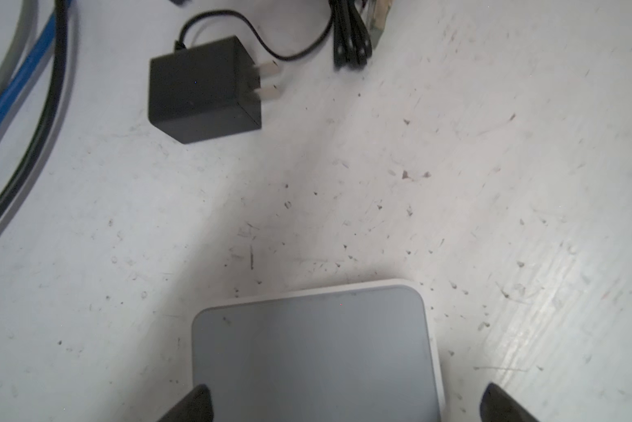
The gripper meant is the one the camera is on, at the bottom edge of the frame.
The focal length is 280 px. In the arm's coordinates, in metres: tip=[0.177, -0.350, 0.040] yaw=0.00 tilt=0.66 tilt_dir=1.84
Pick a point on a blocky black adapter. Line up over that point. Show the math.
Blocky black adapter: pixel (205, 80)
Where the gripper would land: (346, 388)
Gap right in the picture ≈ -0.067 m
Gap up in the picture ≈ 0.126 m
Picture right, in the arm's axes = (cos(yaw), sin(yaw)) = (cos(0.00), sin(0.00)) = (1.000, 0.000)
Picture up, in the arm's axes = (-sin(yaw), cos(yaw)) = (0.000, 1.000)
Move = gap right × picture right + gap up × picture up = -0.067 × (1.000, 0.000) + 0.126 × (0.000, 1.000) = (-0.067, 0.126) m
Goal = tip + move = (0.177, -0.350) + (-0.067, 0.126) = (0.110, -0.224) m
Length of the move = √((-0.067)² + 0.126²) = 0.143 m
Lined up before moving (within 0.02 m)? 0.143 ≥ 0.02, so no
